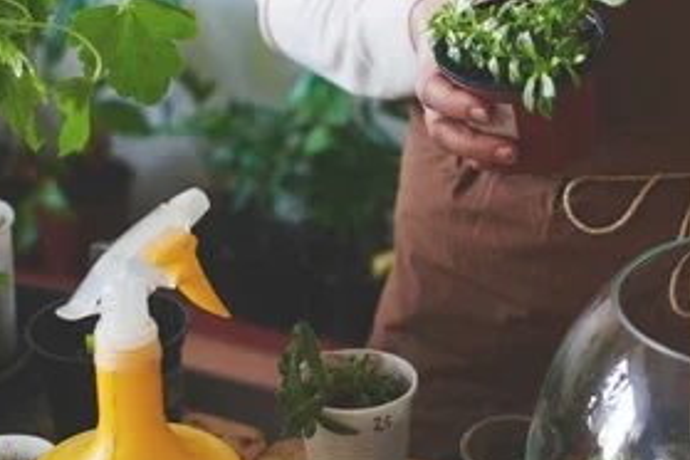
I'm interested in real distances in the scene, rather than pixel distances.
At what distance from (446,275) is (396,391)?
0.32 metres

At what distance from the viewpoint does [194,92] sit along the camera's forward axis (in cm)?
291

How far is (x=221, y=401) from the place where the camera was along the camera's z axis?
166 centimetres

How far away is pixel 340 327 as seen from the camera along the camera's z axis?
2.73 m

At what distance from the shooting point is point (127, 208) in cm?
306

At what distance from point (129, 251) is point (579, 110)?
1.28 feet

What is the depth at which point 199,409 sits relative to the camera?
177 centimetres

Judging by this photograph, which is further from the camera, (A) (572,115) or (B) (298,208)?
(B) (298,208)

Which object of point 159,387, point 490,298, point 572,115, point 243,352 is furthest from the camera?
point 243,352

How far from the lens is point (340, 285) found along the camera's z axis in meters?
2.73

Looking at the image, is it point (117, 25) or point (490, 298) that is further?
point (490, 298)

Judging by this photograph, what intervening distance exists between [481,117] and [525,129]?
37 millimetres

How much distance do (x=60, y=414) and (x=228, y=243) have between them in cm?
152

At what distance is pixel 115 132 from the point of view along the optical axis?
2928 mm

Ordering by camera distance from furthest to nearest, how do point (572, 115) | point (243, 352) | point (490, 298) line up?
point (243, 352) > point (490, 298) > point (572, 115)

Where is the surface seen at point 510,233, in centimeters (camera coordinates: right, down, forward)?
(15, 0, 145)

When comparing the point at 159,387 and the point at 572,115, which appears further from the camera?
the point at 572,115

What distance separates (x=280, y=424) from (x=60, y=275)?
1794 mm

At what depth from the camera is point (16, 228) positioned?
2.92 metres

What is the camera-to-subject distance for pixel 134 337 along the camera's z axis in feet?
3.29

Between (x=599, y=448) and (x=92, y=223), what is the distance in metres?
2.11

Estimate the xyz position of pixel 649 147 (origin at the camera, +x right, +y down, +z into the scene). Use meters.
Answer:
(0.27, -0.07, 1.37)

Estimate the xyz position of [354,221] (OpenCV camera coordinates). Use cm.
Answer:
(2, -1, 272)
